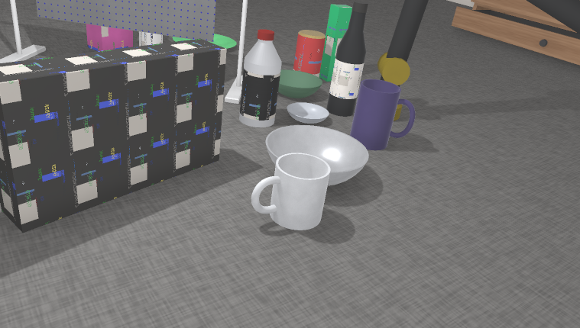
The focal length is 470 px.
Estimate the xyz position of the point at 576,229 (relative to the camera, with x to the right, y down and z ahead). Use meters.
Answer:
(0.437, 0.100, 0.724)

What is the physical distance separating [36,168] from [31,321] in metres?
0.172

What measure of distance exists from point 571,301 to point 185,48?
59.1 centimetres

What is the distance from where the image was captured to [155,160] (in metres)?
0.663

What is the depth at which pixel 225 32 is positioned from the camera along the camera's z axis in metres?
1.517

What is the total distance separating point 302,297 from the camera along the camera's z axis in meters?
0.521

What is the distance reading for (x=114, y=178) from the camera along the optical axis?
2.038 ft

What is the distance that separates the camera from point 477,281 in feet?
1.919

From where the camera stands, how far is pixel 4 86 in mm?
471

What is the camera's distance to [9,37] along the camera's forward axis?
118.4 cm

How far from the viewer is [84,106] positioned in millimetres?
547

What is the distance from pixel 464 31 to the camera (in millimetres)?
2082

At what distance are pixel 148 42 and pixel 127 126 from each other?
653 millimetres

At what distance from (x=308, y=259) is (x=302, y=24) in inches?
53.37

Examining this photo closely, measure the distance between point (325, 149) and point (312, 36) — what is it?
1.292 feet

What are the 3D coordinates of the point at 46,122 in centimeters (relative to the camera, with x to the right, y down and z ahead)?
(-26.8, -4.6, 52.0)

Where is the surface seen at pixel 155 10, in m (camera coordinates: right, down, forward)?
(-0.279, -0.320, 0.979)
